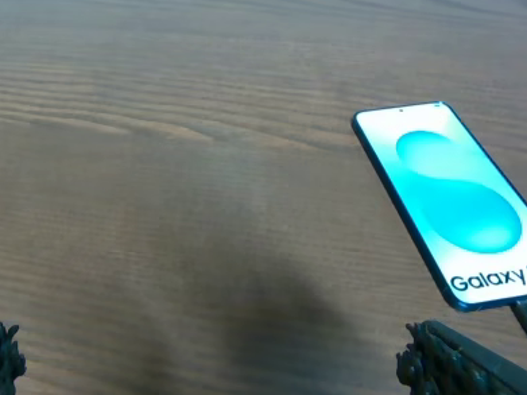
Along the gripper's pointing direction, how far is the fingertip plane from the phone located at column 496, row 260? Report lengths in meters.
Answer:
roughly 0.128 m
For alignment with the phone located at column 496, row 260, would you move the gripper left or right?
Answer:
right
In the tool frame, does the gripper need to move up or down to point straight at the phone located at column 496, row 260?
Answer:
down
